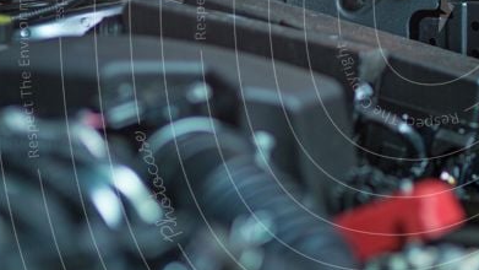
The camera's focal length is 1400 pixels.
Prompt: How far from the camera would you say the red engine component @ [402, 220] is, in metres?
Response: 0.960 m

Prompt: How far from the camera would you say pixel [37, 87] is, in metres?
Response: 0.917 m

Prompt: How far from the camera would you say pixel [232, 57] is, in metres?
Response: 0.938 m

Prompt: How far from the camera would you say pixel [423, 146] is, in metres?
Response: 0.967 m

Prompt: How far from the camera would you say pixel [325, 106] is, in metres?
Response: 0.915 m

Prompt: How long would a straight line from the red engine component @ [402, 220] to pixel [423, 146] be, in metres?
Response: 0.052 m

